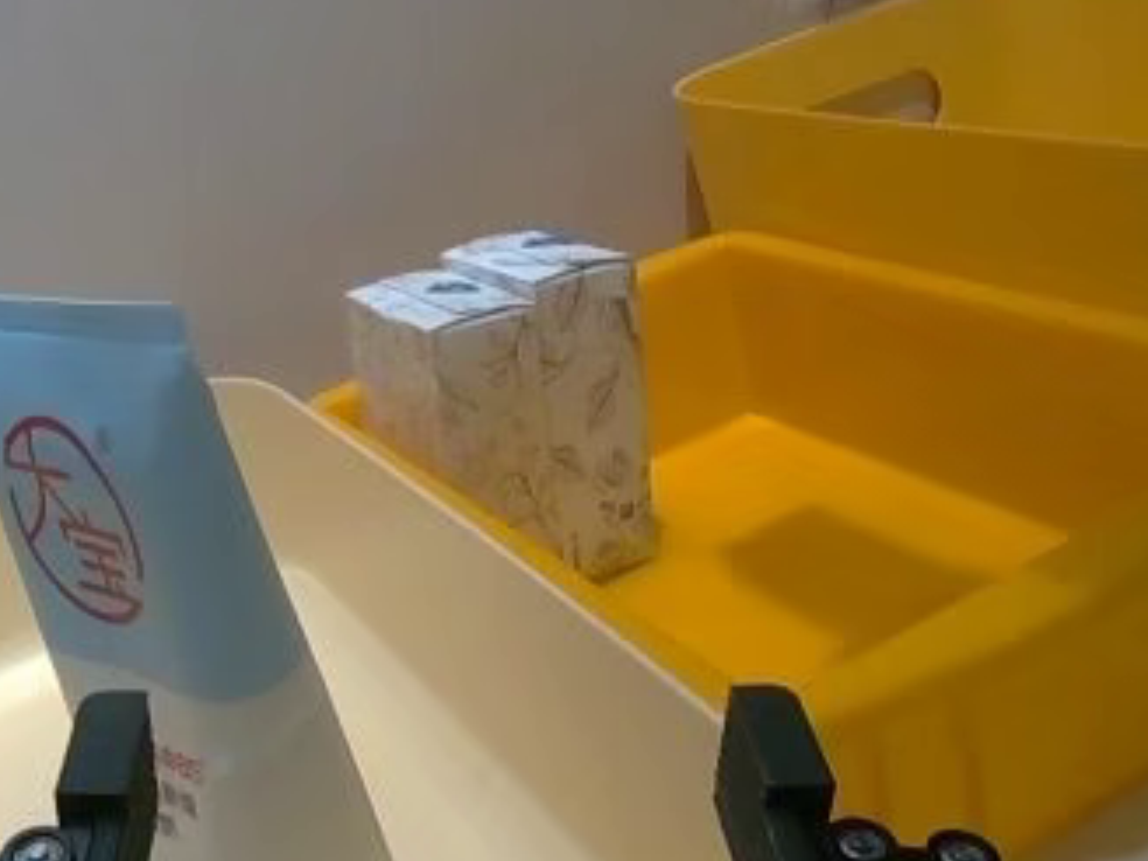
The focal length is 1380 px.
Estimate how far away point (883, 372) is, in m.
0.44
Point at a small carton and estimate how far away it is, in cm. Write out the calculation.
Location: (593, 470)
Endpoints: (527, 232), (650, 552)
Apparent span = √((650 - 527)² + (552 - 232)²) = 343 px
Actual span ≈ 10.6 cm
Depth = focal length × actual span / apparent span = 1380 × 10.6 / 343 = 42.6 cm
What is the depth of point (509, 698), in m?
0.33
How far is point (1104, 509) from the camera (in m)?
0.38
